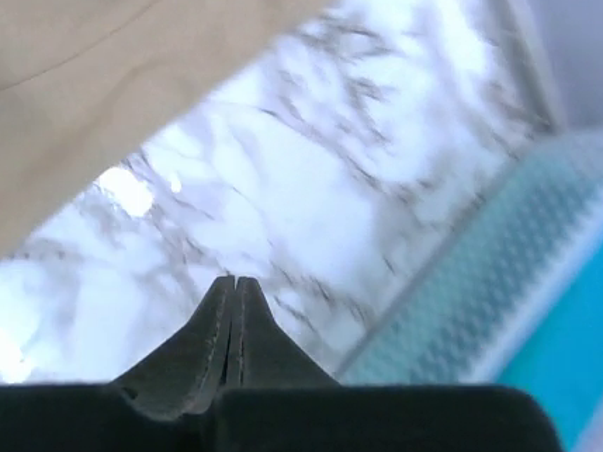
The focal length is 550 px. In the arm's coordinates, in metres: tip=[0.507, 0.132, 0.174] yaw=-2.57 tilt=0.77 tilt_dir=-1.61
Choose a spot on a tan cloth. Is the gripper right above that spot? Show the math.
Tan cloth: pixel (7, 28)
Going straight down, the gripper lands at: (106, 192)
Gap right in the picture ≈ -0.037 m
Gap up in the picture ≈ 0.075 m
Picture right, in the arm's axes = (cos(yaw), sin(yaw)) = (cos(-2.57), sin(-2.57)) = (-0.841, -0.541)
Picture up, in the arm's axes = (-sin(yaw), cos(yaw)) = (0.541, -0.841)
Move = gap right × picture right + gap up × picture up = -0.037 × (-0.841, -0.541) + 0.075 × (0.541, -0.841) = (0.072, -0.043) m
Target = tip + move = (0.507, 0.132) + (0.072, -0.043) = (0.579, 0.089) m
Length of the move = √(0.072² + (-0.043)²) = 0.084 m
Lined up (within 0.02 m)? 0.084 ≥ 0.02, so no
